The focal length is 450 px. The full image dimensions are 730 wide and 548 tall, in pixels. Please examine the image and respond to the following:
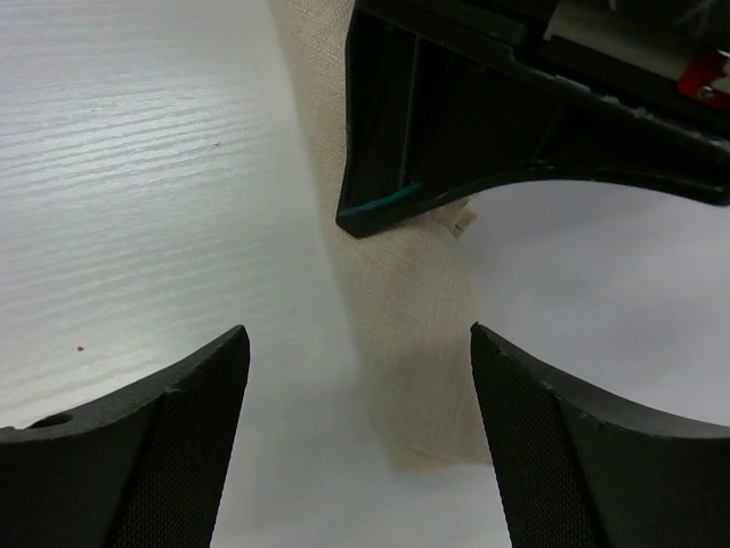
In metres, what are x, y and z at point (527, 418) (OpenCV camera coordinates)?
(0.036, 0.031, 0.097)

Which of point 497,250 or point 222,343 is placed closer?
point 222,343

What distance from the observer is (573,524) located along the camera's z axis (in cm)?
7.7

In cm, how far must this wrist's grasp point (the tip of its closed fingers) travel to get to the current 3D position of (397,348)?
4.9

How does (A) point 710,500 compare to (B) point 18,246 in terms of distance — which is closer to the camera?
(A) point 710,500

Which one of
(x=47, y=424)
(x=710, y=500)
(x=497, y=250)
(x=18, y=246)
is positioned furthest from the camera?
(x=497, y=250)

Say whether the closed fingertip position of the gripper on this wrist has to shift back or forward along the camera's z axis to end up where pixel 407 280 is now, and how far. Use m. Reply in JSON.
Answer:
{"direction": "forward", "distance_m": 0.039}

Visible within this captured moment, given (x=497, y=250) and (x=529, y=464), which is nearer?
(x=529, y=464)

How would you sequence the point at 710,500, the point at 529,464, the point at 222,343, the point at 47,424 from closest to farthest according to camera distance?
the point at 710,500 → the point at 47,424 → the point at 529,464 → the point at 222,343

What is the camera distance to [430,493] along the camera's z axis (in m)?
0.208

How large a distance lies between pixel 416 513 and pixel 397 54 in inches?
7.55

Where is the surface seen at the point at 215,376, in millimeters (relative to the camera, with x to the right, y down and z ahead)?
(-38, 26, 115)

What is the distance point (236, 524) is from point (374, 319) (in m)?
0.104

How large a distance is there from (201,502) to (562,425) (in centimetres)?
8.3

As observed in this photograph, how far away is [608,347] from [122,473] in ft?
0.763

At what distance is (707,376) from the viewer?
24.9cm

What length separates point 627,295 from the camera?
23.5cm

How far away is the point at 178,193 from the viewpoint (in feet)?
0.588

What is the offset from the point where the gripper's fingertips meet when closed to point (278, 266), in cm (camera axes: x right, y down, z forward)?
(-3.4, -2.4, 4.0)

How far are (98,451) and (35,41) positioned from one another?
174 millimetres

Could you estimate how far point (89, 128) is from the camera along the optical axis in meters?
0.171

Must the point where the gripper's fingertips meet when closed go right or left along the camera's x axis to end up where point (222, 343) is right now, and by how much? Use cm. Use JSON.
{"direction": "left", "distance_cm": 3.8}

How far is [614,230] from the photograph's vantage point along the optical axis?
23.2 centimetres

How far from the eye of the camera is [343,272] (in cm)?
19.4

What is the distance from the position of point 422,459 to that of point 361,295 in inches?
3.20

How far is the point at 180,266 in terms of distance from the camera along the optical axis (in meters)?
0.180

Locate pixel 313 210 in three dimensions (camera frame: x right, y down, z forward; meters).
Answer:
(-0.021, -0.028, 0.193)
